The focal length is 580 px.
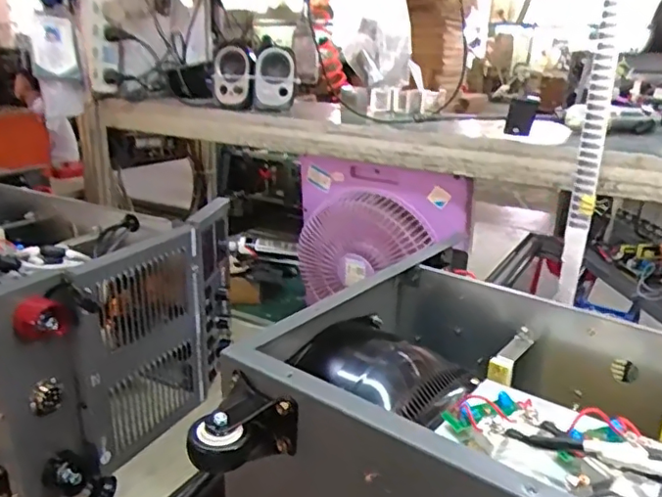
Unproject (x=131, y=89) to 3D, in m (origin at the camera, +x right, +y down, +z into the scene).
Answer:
(-0.424, -0.338, 1.223)

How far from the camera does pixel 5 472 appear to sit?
0.669 meters

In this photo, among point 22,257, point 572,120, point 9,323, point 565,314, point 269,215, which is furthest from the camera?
point 269,215

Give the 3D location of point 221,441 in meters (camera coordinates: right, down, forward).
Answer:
(-0.079, 0.140, 0.417)

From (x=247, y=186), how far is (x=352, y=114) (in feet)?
2.275

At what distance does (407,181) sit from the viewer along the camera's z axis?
0.913 metres

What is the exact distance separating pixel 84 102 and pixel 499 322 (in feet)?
2.683

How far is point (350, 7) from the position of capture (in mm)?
1510

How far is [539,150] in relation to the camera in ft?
2.578

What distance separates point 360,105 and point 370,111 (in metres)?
0.051

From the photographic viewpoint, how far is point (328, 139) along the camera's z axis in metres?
0.916

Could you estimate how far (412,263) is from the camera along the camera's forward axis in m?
0.705

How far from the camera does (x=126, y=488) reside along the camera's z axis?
0.703m

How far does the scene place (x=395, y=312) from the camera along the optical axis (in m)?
0.713

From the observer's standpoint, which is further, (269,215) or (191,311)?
(269,215)

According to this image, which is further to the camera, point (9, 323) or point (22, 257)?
point (22, 257)

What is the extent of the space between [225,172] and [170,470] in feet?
3.647

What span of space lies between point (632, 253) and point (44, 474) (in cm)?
132.5

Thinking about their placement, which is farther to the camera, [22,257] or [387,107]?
[387,107]

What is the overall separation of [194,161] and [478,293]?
1066 mm

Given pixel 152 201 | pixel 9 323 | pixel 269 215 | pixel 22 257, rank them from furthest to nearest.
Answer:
pixel 152 201
pixel 269 215
pixel 22 257
pixel 9 323

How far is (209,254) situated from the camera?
865 millimetres

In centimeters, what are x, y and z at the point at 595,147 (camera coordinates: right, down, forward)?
(34.0, -13.0, 74.0)
